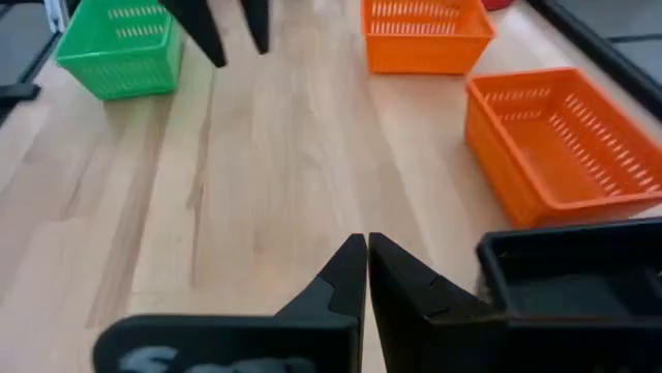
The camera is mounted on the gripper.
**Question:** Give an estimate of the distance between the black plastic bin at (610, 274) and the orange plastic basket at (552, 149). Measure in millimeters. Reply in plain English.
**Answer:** My estimate is 132 mm.

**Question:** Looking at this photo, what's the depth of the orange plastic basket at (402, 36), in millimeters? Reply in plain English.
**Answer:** Somewhere near 369 mm.

